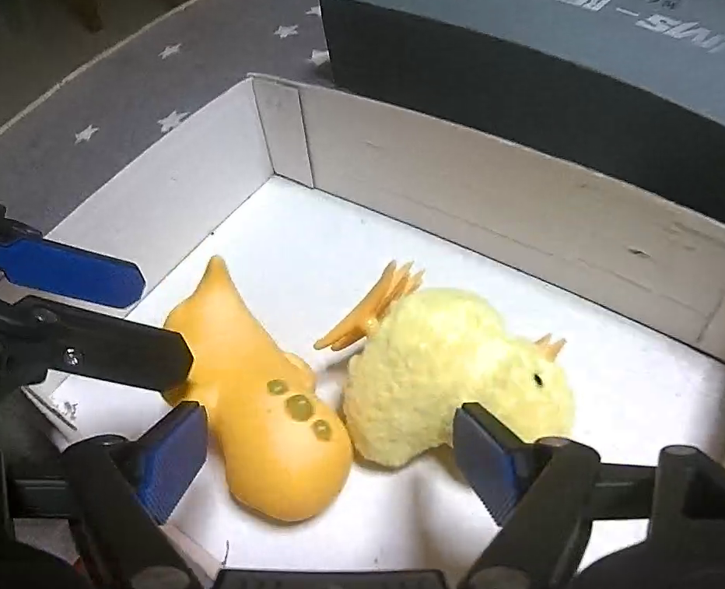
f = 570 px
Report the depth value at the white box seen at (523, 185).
224 millimeters

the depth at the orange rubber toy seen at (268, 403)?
170 millimeters

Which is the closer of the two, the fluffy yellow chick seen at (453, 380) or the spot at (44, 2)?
the fluffy yellow chick seen at (453, 380)

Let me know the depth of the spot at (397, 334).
183 millimeters

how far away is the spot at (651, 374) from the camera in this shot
216 millimeters

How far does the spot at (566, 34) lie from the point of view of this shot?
268 millimeters

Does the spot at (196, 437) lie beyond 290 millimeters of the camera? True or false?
false

